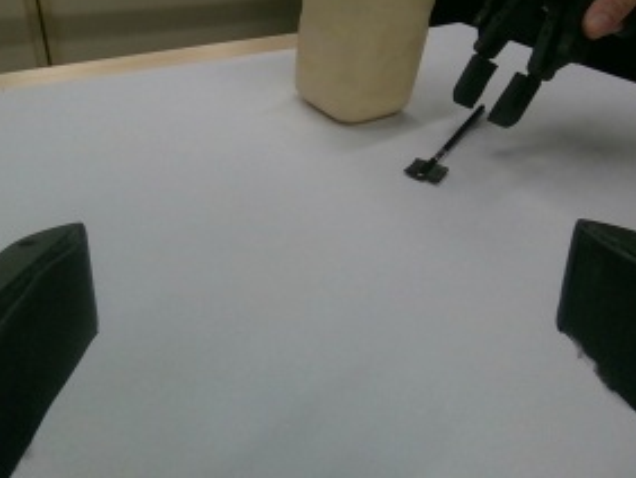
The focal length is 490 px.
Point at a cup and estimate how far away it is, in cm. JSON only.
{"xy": [364, 43], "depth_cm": 35.6}
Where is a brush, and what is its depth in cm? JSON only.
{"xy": [445, 149], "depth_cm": 37.3}
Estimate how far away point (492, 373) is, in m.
0.211
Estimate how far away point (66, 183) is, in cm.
30.0
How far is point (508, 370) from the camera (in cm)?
21.3
